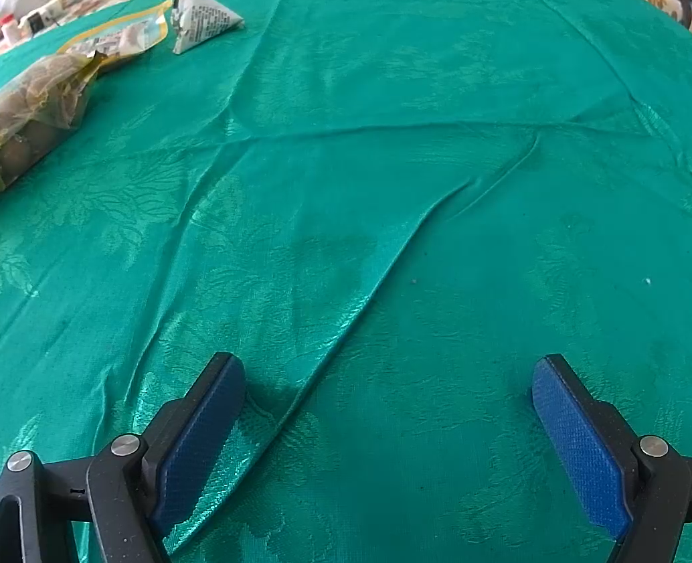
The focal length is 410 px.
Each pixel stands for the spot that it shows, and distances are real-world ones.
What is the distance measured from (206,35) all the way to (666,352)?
0.341 meters

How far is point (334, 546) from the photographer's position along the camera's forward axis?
0.307 ft

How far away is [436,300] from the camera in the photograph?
131 millimetres

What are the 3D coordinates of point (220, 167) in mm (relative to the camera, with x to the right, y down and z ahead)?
(-58, -51, 177)

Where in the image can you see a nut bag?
(32, 122)

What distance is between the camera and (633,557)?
40 mm

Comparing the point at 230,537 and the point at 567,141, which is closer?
the point at 230,537

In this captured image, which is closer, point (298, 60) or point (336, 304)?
point (336, 304)

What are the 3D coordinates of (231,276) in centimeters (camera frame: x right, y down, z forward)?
(-4.1, -0.1, 14.3)

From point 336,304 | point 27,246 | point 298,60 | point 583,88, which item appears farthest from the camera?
point 298,60

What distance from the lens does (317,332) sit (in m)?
0.129

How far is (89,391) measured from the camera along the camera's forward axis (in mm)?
122

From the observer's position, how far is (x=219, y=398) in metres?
0.098

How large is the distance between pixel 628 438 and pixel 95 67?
1.010 feet

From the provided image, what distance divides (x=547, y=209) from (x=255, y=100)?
158mm

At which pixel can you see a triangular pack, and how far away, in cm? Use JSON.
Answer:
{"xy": [203, 21], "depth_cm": 25.4}

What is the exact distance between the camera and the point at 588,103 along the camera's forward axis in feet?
0.612

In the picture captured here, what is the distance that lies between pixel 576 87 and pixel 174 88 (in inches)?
9.81

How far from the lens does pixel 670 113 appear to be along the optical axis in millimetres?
181
